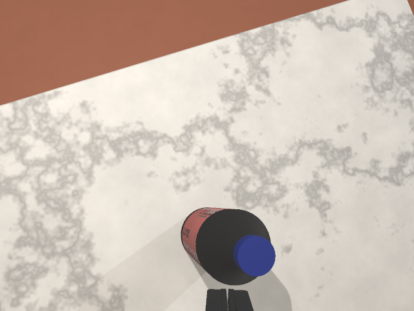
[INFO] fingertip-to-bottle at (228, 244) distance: 16.6 centimeters.
